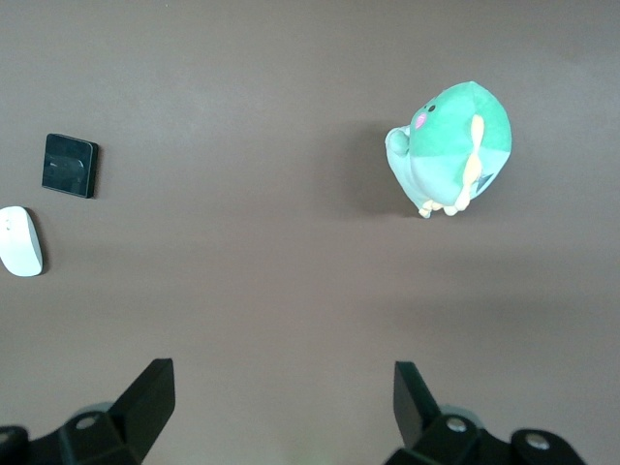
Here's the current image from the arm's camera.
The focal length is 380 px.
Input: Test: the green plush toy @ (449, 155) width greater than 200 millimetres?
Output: nope
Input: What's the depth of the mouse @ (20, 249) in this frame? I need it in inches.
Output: approximately 22.7 inches
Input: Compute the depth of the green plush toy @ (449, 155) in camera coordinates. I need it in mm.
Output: approximately 372 millimetres
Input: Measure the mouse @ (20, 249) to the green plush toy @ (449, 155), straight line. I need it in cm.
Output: approximately 63.2 centimetres
